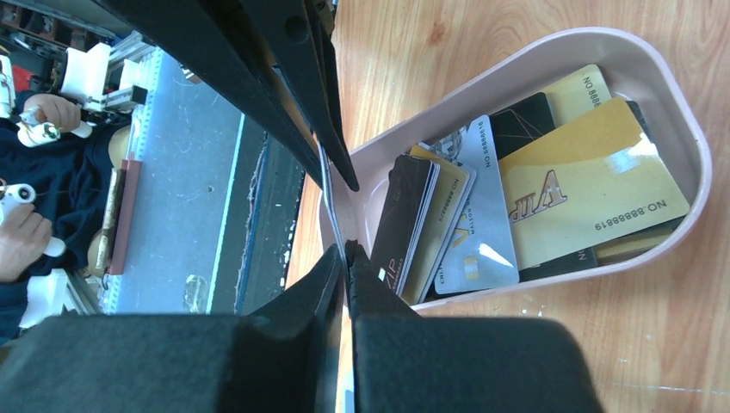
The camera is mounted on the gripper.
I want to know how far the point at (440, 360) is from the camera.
0.031 m
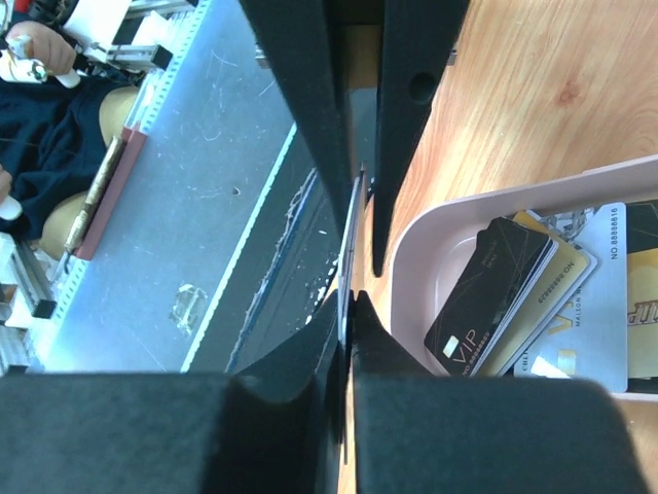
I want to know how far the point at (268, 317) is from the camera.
0.379 m
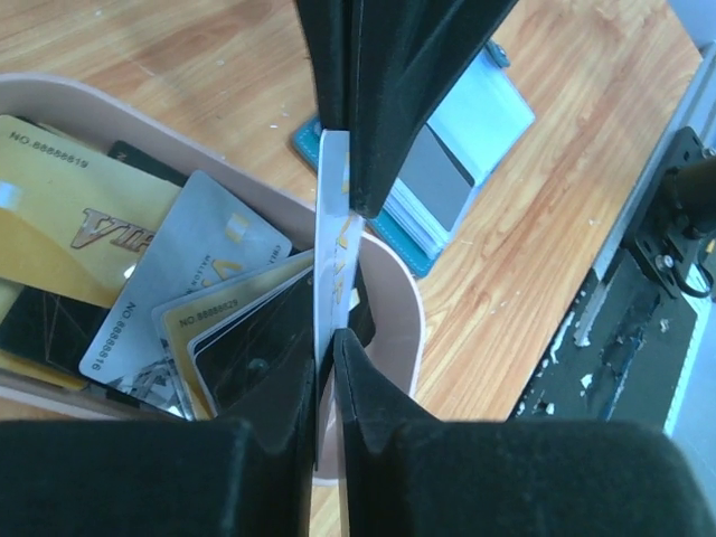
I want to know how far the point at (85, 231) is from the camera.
0.164 m
